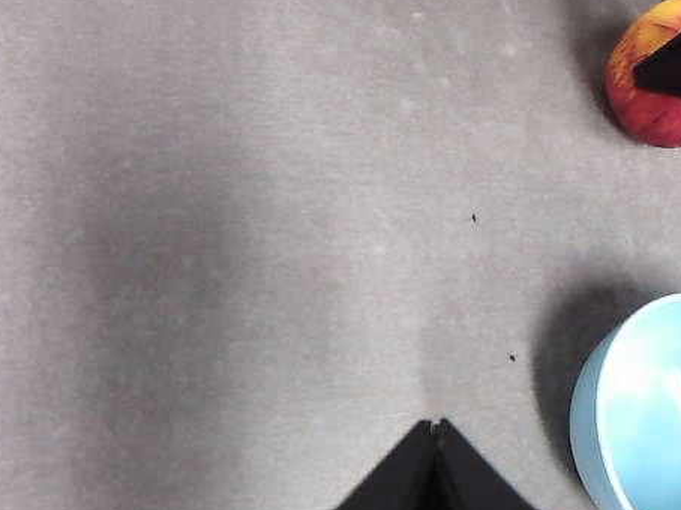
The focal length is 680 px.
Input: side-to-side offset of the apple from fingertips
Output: right: 124 mm
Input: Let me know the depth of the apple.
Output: approximately 365 mm
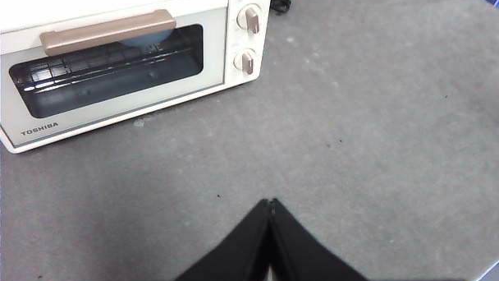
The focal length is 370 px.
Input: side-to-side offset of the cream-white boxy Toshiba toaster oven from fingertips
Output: left: 130 mm
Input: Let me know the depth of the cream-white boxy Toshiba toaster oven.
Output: approximately 407 mm
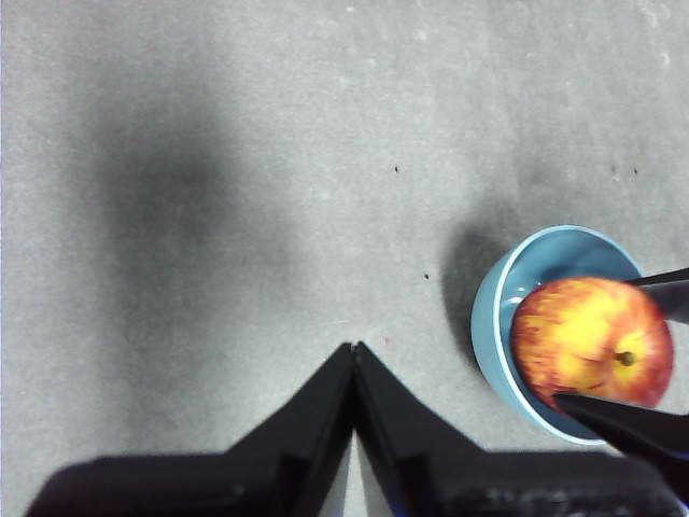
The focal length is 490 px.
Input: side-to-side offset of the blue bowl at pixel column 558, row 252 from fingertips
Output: right: 124 mm
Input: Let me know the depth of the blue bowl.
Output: approximately 300 mm
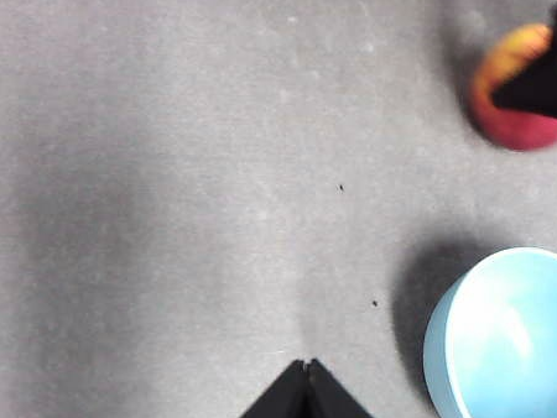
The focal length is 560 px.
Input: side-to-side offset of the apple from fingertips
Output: right: 135 mm
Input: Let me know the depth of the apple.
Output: approximately 362 mm
